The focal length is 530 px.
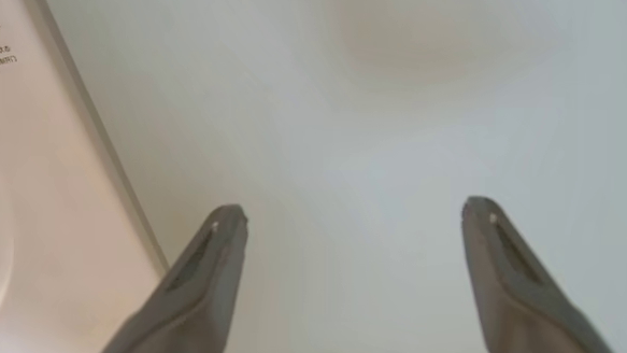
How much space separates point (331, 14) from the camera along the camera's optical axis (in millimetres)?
301

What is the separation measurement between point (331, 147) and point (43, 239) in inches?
8.78

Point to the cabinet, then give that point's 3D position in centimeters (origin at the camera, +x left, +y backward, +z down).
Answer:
(355, 210), at (-3.0, -37.9, 2.4)

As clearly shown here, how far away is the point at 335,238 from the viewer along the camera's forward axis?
1.294 ft

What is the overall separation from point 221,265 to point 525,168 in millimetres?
310

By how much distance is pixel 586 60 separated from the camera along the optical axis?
0.311 metres

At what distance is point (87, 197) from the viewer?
0.378 m

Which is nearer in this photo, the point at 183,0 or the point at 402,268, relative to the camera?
the point at 183,0

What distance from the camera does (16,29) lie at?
12.26 inches

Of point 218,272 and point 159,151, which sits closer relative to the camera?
point 218,272

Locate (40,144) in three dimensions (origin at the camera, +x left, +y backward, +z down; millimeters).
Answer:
(177, -355, -21)

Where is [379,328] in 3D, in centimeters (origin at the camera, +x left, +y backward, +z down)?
(-5.6, -44.9, 12.8)

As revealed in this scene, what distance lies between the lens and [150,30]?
0.310m

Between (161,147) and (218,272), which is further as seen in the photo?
(161,147)

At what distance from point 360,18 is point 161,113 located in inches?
5.45

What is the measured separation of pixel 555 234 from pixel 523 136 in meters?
0.095

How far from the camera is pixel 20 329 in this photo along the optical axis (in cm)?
45.7

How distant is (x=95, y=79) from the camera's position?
32.8cm
